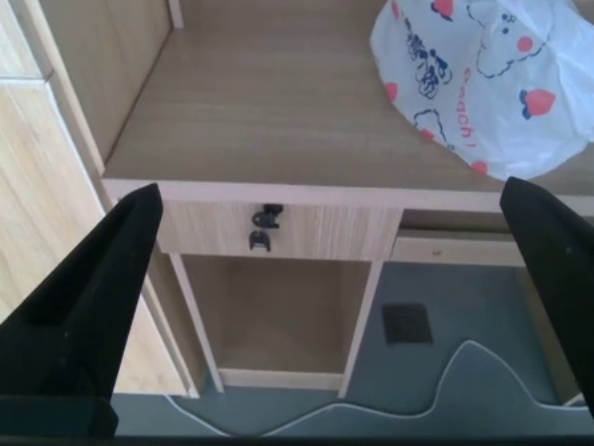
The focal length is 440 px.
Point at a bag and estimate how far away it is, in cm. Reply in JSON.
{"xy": [502, 60], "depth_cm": 36.7}
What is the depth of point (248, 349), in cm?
93.9
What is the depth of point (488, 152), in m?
0.413
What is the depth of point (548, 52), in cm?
34.1
